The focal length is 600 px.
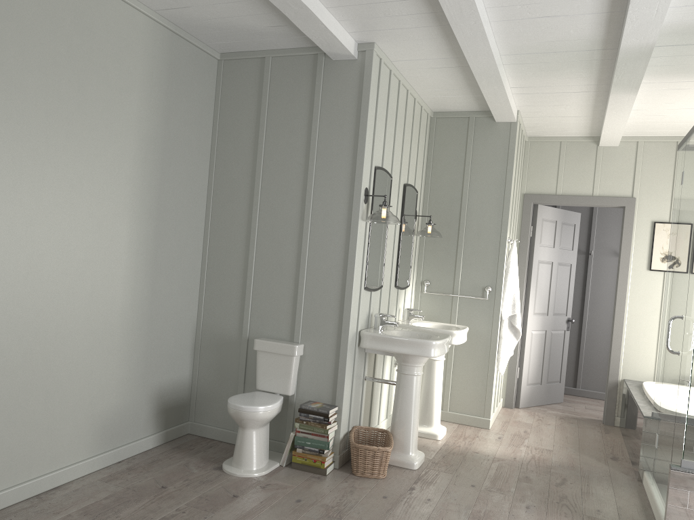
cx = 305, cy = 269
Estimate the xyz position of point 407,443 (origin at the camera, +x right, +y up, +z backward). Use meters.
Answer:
(0.70, -1.19, -4.09)

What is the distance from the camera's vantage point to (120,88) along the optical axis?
3457 mm

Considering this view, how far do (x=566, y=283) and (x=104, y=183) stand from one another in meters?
5.07

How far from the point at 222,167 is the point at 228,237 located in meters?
0.51

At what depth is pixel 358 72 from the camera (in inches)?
154

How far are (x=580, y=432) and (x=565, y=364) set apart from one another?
1321 mm

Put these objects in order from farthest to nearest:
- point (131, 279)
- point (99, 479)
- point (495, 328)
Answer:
1. point (495, 328)
2. point (131, 279)
3. point (99, 479)

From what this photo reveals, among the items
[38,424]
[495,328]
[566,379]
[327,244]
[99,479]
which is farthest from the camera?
[566,379]

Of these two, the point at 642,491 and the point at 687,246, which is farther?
the point at 642,491

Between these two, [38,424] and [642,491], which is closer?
[38,424]

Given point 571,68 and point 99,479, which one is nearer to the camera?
point 99,479

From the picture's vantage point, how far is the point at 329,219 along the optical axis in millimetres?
3977

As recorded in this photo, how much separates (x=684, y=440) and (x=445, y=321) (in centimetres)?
246

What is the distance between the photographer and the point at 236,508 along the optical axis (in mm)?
3193

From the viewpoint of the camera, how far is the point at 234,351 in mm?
4255

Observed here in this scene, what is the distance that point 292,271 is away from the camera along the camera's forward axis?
408 centimetres

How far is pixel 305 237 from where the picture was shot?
4.03m

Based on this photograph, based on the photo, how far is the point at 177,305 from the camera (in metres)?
4.14

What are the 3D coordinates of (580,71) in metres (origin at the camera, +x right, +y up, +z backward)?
(1.87, 1.34, -4.06)

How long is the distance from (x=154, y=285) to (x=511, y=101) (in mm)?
3069

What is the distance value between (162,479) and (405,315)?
2401 mm

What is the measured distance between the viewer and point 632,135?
567 centimetres

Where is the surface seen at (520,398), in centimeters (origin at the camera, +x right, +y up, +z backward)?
(220, -132, -614)
